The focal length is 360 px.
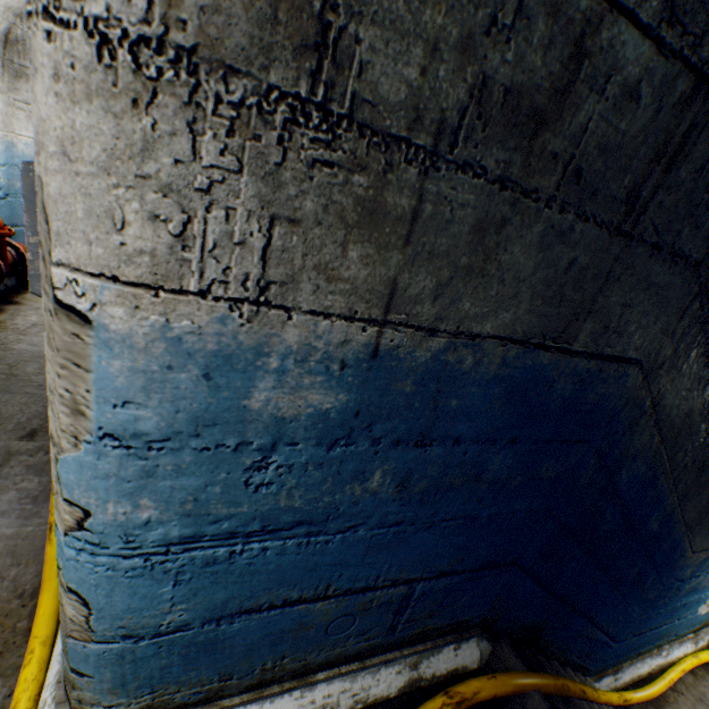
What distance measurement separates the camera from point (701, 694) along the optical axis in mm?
3212

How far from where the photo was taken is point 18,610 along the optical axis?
1466mm

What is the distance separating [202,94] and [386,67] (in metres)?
0.30

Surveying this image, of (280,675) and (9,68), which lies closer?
(280,675)

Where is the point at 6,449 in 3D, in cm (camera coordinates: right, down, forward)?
(-207, 57, 215)

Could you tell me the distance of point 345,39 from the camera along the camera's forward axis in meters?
0.56

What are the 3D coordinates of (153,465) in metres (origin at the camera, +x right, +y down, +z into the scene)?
(-0.43, 0.24, 0.77)

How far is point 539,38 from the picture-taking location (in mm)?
655

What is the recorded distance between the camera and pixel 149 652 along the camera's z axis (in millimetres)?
1023

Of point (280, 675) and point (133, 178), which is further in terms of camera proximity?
point (280, 675)

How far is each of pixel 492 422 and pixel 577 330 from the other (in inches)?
14.2

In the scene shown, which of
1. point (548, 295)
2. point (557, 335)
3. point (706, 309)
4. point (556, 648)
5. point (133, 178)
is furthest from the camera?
point (556, 648)

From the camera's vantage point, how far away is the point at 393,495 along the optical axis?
1.09 meters

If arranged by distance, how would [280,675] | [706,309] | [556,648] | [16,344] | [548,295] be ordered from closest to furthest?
1. [548,295]
2. [706,309]
3. [280,675]
4. [556,648]
5. [16,344]

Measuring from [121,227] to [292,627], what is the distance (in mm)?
1292

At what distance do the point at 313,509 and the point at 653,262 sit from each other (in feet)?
3.89

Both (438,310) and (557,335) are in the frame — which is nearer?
(438,310)

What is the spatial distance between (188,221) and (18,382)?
3113mm

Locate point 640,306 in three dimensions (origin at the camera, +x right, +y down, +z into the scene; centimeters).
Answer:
(86, -14, 110)

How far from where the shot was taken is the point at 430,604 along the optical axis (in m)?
1.47

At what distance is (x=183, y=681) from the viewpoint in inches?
44.6

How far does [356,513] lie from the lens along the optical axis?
107cm

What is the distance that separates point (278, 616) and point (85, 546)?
2.08 feet
